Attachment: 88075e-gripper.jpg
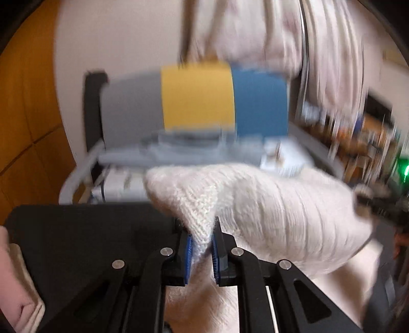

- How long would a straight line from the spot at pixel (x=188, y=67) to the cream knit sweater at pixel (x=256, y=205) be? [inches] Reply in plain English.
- Roughly 35.3 inches.
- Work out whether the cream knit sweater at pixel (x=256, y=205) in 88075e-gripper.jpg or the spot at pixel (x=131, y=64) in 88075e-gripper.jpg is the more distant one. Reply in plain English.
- The spot at pixel (x=131, y=64) in 88075e-gripper.jpg, it's more distant.
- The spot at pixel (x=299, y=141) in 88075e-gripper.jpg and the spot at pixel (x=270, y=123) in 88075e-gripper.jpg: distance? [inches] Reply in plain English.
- Somewhere around 8.3 inches.
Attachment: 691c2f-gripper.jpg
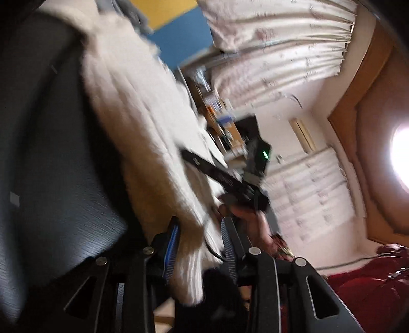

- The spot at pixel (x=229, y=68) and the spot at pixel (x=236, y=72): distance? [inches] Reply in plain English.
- Estimated: 5.8 inches.
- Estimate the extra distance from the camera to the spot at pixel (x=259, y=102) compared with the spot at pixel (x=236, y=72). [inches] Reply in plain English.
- Looks like 22.7 inches.
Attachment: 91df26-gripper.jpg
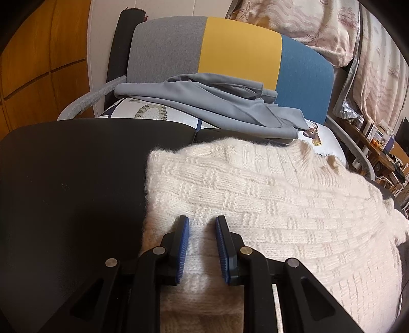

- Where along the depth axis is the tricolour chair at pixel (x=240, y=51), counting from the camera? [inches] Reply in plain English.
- The tricolour chair at pixel (x=240, y=51) sits about 20.9 inches away.
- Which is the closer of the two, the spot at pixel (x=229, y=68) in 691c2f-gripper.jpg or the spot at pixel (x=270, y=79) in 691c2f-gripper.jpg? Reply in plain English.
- I'd say the spot at pixel (x=229, y=68) in 691c2f-gripper.jpg.
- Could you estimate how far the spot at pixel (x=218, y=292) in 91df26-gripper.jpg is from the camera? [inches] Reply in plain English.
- The camera is 3.2 inches from the spot at pixel (x=218, y=292) in 91df26-gripper.jpg.
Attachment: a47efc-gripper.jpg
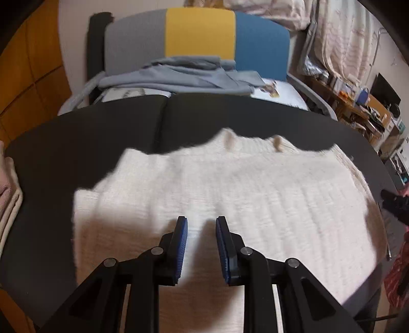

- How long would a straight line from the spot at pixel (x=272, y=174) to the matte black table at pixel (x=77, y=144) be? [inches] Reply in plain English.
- My estimate is 13.8 inches.
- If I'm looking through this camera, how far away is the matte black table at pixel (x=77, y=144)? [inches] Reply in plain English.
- I'd say 9.5 inches.
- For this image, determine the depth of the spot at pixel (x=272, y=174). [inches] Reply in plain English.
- Roughly 6.5 inches from the viewpoint.
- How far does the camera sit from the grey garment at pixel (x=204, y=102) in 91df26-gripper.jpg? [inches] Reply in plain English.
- Estimated at 19.5 inches.
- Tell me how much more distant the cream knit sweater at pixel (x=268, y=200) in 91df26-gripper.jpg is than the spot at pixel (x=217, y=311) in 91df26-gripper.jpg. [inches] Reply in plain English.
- The cream knit sweater at pixel (x=268, y=200) in 91df26-gripper.jpg sits 2.8 inches further back.
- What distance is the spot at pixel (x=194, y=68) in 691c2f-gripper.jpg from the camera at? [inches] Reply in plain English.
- Roughly 46.0 inches from the viewpoint.
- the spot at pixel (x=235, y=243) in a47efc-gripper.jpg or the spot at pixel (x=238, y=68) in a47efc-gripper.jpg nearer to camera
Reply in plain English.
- That would be the spot at pixel (x=235, y=243) in a47efc-gripper.jpg.
